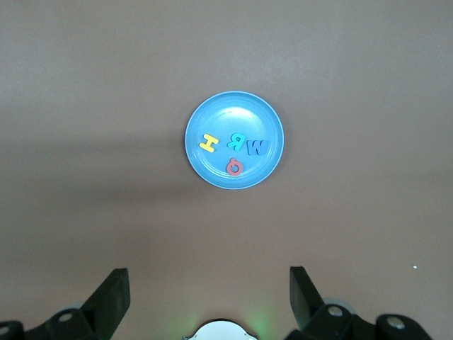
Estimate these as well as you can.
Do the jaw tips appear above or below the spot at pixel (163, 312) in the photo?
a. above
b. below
a
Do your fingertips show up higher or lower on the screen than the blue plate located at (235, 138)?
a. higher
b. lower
b
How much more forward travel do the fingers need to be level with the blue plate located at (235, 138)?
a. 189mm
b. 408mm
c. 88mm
b
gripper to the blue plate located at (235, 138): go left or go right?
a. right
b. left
a
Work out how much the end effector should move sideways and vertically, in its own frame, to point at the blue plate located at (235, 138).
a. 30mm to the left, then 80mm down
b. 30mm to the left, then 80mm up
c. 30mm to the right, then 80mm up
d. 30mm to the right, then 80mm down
c
